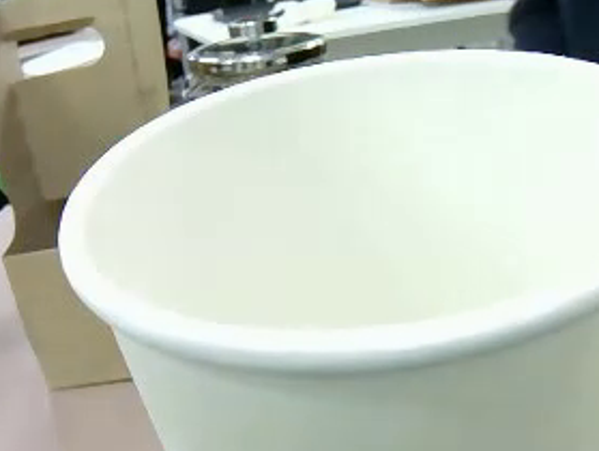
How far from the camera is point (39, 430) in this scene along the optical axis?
16.63 inches

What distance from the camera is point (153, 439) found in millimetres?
404

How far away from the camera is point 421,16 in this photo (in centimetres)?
162.9

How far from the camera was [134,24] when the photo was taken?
0.473 m

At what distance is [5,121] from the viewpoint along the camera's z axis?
475 millimetres

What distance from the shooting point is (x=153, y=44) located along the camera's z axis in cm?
48.5

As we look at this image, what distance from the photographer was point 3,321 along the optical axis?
55.7cm
